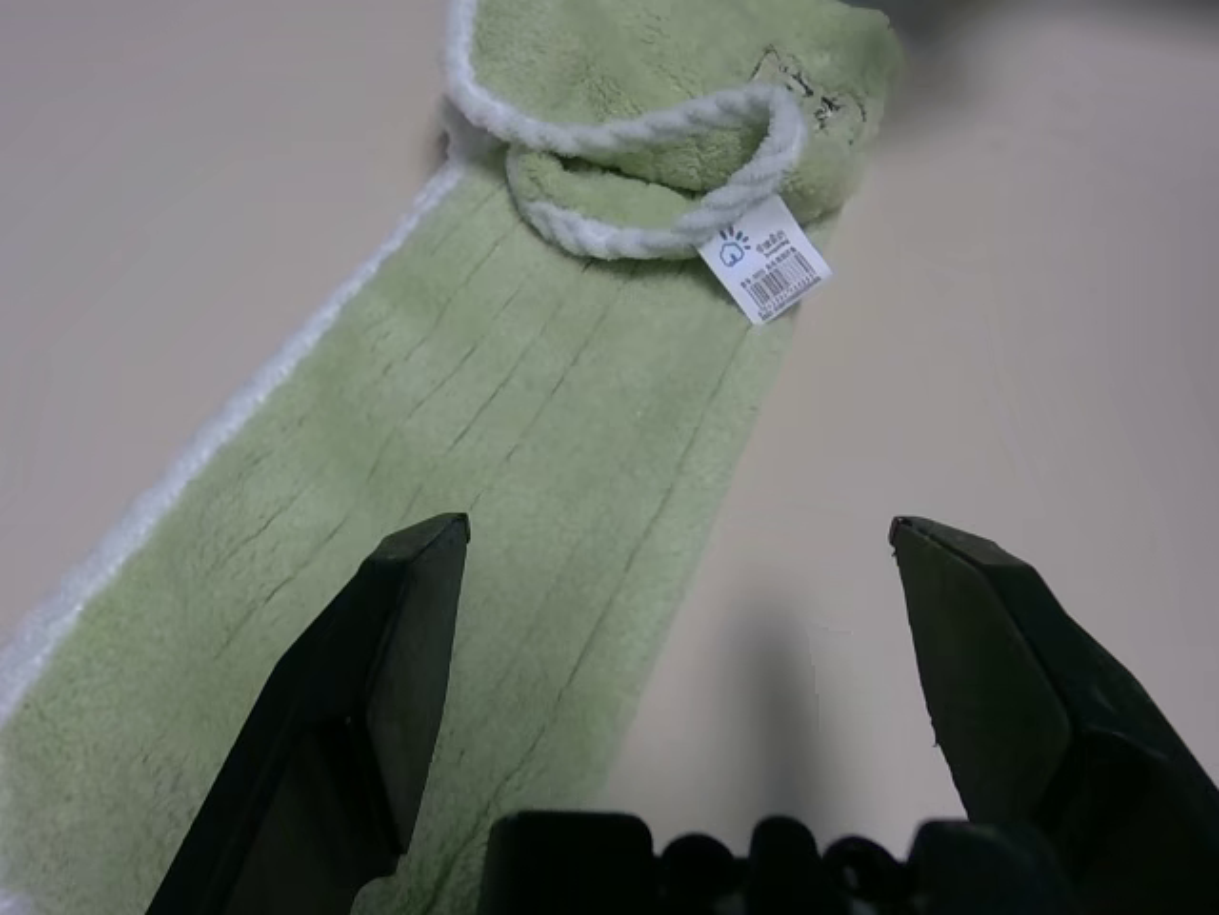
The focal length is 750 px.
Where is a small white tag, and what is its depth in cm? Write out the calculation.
Location: (764, 258)
Edges: (737, 222), (796, 302)
Span in pixels = sqrt((796 - 737)^2 + (302 - 222)^2) = 99 px
Physical span ≈ 2.1 cm
Depth = focal length * physical span / span in pixels = 750 * 2.1 / 99 = 15.9 cm
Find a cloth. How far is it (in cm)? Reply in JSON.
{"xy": [522, 386], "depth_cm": 16.4}
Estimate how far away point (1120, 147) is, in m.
0.256
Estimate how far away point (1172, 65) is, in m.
0.277
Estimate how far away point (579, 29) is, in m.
0.178
